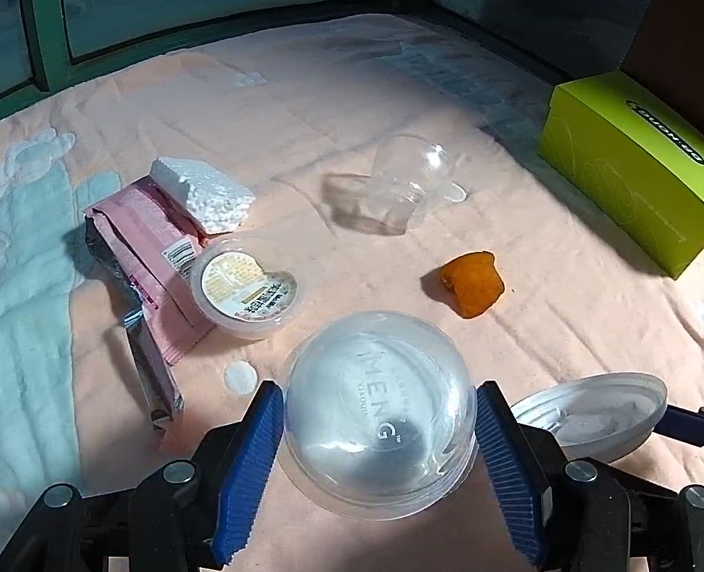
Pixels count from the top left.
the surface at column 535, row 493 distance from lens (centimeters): 7.0
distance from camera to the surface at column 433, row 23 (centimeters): 66.7
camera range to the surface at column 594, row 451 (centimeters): 16.4
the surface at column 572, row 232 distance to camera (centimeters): 34.3
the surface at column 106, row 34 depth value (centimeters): 43.8
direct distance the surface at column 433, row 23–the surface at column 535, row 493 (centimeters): 79.9
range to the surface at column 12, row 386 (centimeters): 20.1
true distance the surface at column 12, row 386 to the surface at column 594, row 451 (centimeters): 32.6
